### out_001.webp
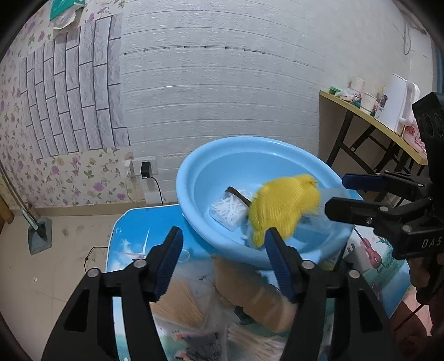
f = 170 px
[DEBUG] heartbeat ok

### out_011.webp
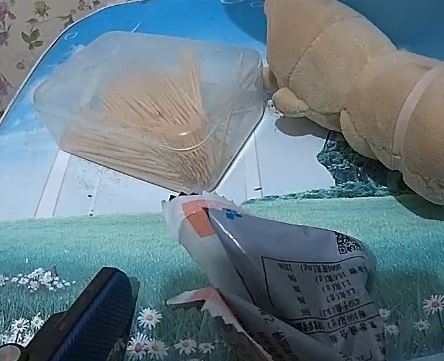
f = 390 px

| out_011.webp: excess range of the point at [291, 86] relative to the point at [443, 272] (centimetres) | 3.6 |
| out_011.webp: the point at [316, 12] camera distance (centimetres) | 13.8 |
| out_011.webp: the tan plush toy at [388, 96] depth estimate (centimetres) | 11.3 |
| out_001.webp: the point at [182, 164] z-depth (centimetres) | 23.2 |
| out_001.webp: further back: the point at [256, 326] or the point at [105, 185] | point at [105, 185] |
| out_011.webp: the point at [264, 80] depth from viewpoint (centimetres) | 16.7 |
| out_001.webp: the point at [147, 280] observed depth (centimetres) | 6.4 |
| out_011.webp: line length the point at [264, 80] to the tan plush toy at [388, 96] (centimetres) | 6.6 |
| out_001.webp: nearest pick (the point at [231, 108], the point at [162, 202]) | point at [231, 108] |
